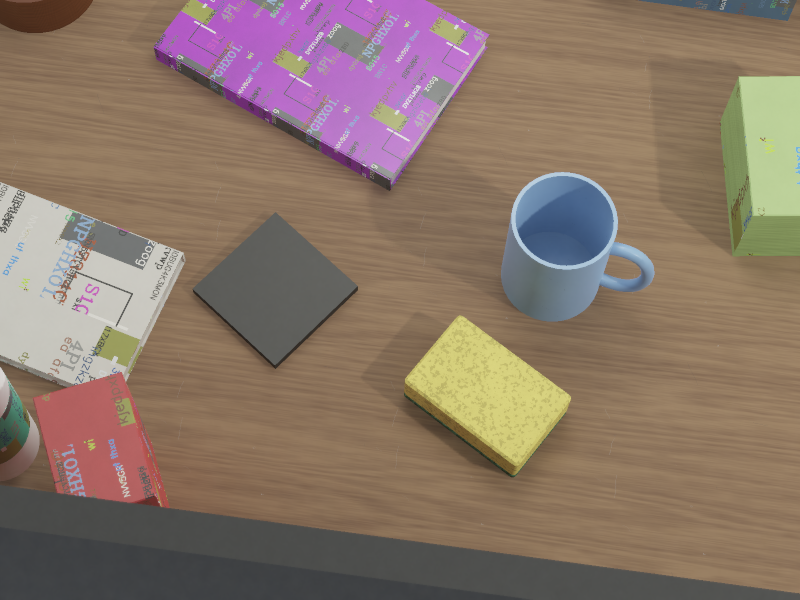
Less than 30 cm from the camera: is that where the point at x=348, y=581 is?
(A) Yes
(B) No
B
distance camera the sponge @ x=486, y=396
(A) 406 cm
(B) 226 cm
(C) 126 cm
C
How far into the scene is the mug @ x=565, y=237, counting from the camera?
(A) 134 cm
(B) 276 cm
A
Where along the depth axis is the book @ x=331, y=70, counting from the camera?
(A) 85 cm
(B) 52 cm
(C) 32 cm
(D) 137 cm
D
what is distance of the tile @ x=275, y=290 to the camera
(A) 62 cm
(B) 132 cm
B
